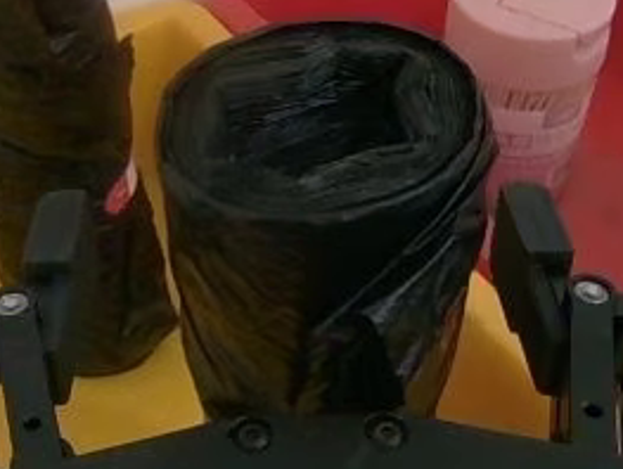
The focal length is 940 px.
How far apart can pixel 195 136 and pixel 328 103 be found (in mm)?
22

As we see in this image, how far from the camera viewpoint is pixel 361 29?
0.141 meters

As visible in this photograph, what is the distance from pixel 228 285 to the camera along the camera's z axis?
13.0 cm

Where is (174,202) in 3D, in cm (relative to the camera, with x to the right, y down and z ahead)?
(-1.9, -0.5, 12.9)

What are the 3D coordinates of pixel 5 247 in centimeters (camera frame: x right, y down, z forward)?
(-7.8, 0.3, 23.6)

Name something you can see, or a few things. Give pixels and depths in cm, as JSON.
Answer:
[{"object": "garbage bag", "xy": [330, 136], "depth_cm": 13.8}]

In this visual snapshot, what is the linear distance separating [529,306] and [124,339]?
5.84 inches

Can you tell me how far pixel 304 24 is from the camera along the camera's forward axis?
139 mm

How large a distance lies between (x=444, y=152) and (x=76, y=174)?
11.8 centimetres

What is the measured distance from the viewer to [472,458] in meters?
0.122

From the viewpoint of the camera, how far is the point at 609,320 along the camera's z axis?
152 mm

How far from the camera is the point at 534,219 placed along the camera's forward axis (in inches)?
6.51

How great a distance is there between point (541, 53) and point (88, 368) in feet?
0.539

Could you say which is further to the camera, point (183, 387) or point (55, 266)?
point (183, 387)

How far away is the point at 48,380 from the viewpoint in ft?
0.472

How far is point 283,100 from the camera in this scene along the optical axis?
0.445ft
